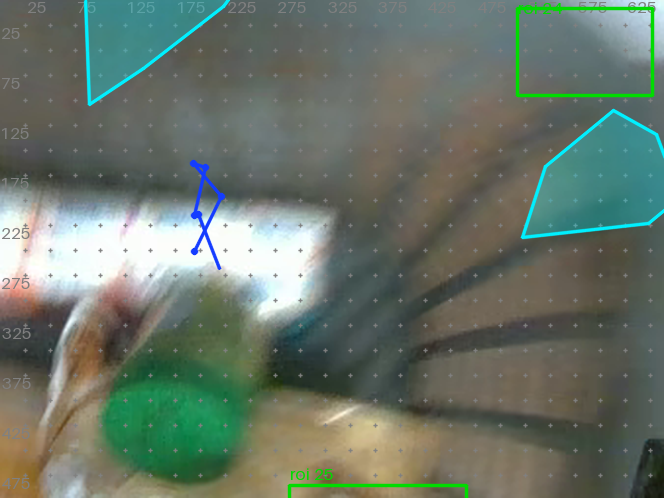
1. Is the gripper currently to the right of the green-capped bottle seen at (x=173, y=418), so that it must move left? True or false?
true
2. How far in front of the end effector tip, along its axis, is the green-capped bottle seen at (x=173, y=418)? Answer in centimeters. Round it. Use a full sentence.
The approach depth from the fingertips to the green-capped bottle seen at (x=173, y=418) is about 16cm.
